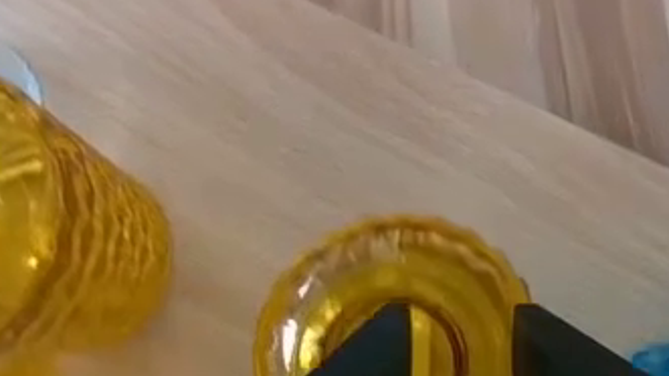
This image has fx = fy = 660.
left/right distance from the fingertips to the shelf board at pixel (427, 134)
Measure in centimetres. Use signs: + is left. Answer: +0.5
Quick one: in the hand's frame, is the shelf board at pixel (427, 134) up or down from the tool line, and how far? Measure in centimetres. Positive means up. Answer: +0.8
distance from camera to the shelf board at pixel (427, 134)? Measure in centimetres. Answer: 21.7
